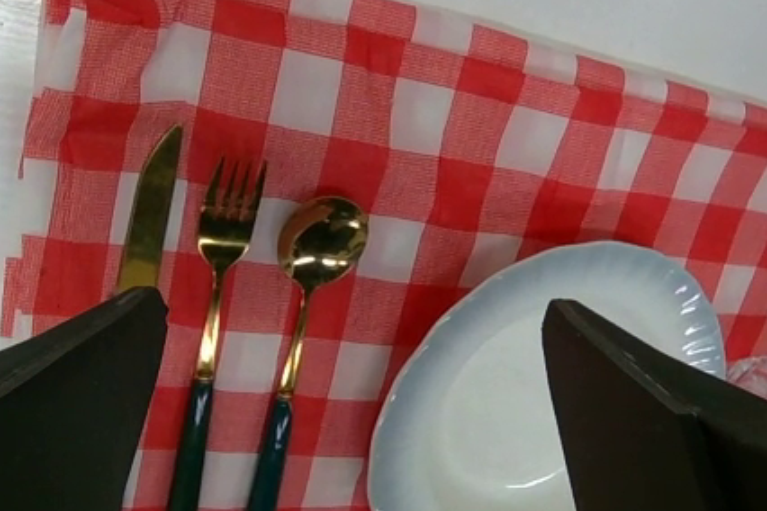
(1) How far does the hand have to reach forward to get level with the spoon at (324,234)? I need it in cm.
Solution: About 10.6 cm.
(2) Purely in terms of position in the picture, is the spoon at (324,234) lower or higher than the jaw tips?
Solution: In the picture, the spoon at (324,234) appears higher than the jaw tips.
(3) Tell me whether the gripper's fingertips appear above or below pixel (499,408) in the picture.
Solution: The gripper's fingertips appear above pixel (499,408) in the picture.
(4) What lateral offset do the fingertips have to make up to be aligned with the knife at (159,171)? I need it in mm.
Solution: Probably 84 mm to the left.
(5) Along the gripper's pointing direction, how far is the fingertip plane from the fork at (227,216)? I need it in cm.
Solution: 11.1 cm from the fingertips.
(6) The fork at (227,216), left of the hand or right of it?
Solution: Hmm, left.
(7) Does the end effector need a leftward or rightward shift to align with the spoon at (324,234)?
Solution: left
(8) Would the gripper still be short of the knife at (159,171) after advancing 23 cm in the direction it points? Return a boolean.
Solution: false
